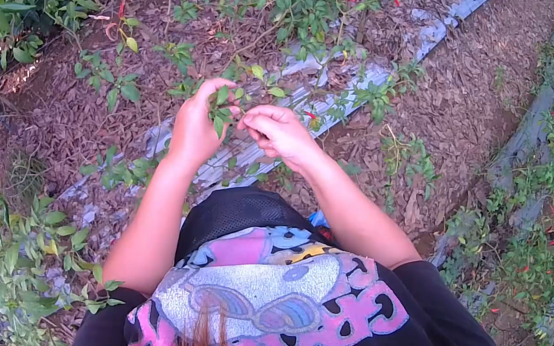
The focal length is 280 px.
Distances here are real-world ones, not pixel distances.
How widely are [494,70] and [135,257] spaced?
7.785ft

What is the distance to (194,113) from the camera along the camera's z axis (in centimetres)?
34.0

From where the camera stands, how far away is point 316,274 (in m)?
0.256

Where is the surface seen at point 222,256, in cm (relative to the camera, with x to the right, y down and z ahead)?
(-7.0, 11.2, 35.6)

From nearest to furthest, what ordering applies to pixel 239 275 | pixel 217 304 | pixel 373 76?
pixel 217 304, pixel 239 275, pixel 373 76

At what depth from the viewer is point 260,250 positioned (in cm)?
34.7

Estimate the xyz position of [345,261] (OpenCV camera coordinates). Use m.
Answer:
(0.071, 0.090, 0.267)

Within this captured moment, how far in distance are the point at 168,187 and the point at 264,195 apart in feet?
0.545

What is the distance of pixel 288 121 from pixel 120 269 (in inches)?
12.43

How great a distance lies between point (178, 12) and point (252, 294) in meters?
1.802

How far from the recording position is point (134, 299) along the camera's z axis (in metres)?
0.270

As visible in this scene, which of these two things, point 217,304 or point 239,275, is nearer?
point 217,304

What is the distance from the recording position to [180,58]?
430mm

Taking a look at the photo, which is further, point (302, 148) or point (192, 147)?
point (302, 148)

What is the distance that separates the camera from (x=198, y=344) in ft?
0.605

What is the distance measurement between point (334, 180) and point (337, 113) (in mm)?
1050

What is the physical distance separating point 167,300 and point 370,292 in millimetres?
184

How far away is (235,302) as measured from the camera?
0.235 meters

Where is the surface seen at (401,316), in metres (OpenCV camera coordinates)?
(0.109, 0.121, 0.196)

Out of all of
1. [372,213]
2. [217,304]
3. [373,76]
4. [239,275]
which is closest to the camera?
[217,304]

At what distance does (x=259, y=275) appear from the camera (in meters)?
0.283

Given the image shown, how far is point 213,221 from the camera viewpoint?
421 mm

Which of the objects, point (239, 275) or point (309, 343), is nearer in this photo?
point (309, 343)
